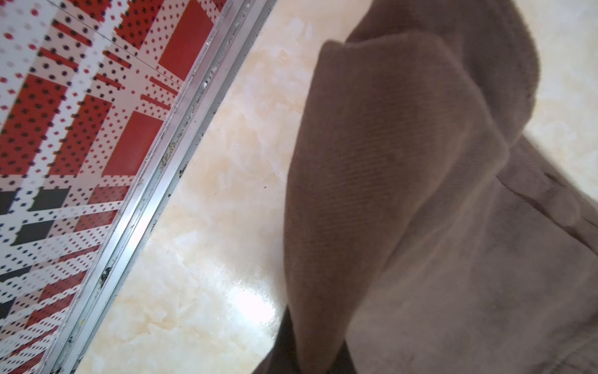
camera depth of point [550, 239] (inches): 6.6
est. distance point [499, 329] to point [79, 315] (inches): 16.9
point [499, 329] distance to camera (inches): 6.5
